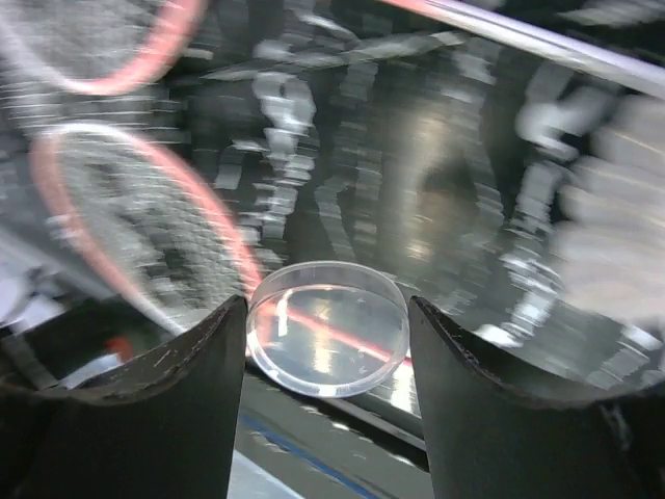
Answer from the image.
- point column 50, row 372 range from camera (cm): 38.8
- point column 40, row 163 range from camera (cm): 39.9
- more remote of point column 550, row 58 and point column 296, row 102: point column 296, row 102
- camera-to-point column 512, row 351 distance (cm): 19.5
- point column 121, row 306 depth (cm): 42.0
